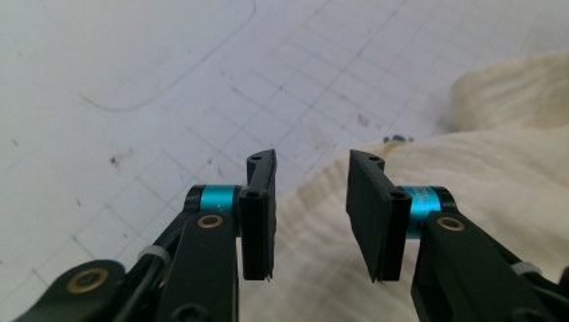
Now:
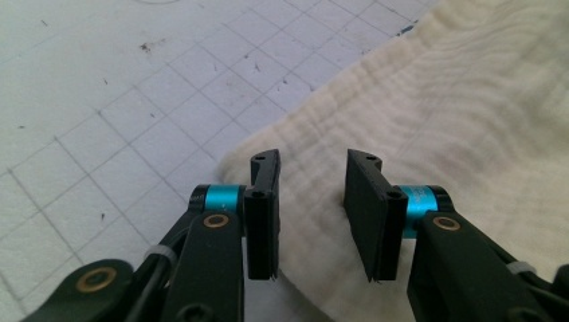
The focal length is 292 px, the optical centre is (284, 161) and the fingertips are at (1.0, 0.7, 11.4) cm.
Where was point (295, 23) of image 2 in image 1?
[254, 120]
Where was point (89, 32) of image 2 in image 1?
[59, 149]
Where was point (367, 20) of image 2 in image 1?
[320, 110]
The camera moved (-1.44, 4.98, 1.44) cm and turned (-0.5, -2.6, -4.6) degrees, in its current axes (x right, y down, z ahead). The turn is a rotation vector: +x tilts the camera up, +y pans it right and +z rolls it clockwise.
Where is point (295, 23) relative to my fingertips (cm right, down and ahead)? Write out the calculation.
In image 1: (254, 120)
Lens distortion: small
Corrected for the turn = (254, 120) rotated by (0.5, 2.6, 4.6) degrees = (271, 116)
Shift in y = 116 - 23 = 93 px
Pixels from centre = 116 - 161 = -45 px
Depth = (focal length × move down - pixels from centre × move ahead) / shift = (292 × 4.98 - (-45) × 1.44) / 93 = (1454.16 - (-64.8)) / 93 = 1518.96 / 93 = 16.3 cm
Right of the camera = (x - centre x) × depth / focal length = (295 - 284) × 16.3 / 292 = 0.6 cm
Down from the camera = (y - centre y) × depth / focal length = (23 - 161) × 16.3 / 292 = -7.7 cm
From the fingertips = (right, down, depth) - fingertips = (0.6, -7.7, 16.3) - (1.0, 0.7, 11.4) = (-0.4, -8.4, 4.9) cm
If I closed now, would that point be between the fingertips? no
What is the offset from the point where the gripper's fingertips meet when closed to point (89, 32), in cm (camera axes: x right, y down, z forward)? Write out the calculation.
In image 1: (59, 149)
Lens distortion: small
Corrected for the turn = (59, 149) rotated by (0.5, 2.6, 4.6) degrees = (81, 130)
Shift in y = 130 - 32 = 98 px
Pixels from centre = 130 - 161 = -31 px
Depth = (focal length × move down - pixels from centre × move ahead) / shift = (292 × 4.98 - (-31) × 1.44) / 98 = (1454.16 - (-44.64)) / 98 = 1498.8 / 98 = 15.3 cm
Right of the camera ≈ -10.4 cm
Down from the camera ≈ -6.8 cm
From the fingertips = (right, down, depth) - fingertips = (-10.4, -6.8, 15.3) - (1.0, 0.7, 11.4) = (-11.4, -7.5, 3.9) cm
If I closed now, would that point be between the fingertips? no
